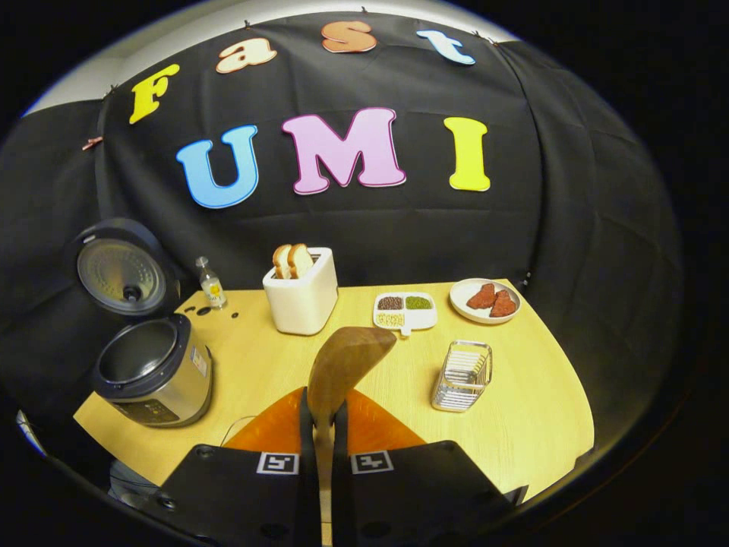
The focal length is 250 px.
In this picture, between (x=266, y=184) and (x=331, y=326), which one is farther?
(x=266, y=184)

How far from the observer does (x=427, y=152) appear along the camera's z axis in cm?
69.0

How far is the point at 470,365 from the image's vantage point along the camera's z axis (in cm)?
37.6

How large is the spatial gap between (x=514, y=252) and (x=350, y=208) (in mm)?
681

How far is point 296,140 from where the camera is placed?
0.642 meters

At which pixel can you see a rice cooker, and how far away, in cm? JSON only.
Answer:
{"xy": [156, 372], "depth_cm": 24.1}

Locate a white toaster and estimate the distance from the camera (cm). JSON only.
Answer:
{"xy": [302, 298], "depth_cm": 51.6}

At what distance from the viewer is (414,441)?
75 millimetres

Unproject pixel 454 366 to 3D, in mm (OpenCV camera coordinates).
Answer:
(169, 185, 393)

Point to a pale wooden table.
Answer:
(540, 425)

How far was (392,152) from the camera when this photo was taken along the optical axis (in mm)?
686

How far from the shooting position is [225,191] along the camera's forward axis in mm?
695

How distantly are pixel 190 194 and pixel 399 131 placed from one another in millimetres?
769

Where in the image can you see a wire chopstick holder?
(462, 375)

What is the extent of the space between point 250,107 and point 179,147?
0.312 meters

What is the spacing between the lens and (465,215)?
79.4cm

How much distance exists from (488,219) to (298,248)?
68.4 cm

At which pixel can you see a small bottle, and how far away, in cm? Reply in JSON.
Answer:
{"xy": [209, 283], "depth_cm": 64.7}

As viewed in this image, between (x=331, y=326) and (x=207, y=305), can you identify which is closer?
(x=331, y=326)

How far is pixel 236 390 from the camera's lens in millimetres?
389

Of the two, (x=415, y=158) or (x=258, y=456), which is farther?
(x=415, y=158)

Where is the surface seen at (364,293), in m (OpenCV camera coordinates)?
(0.002, 0.068, 0.732)
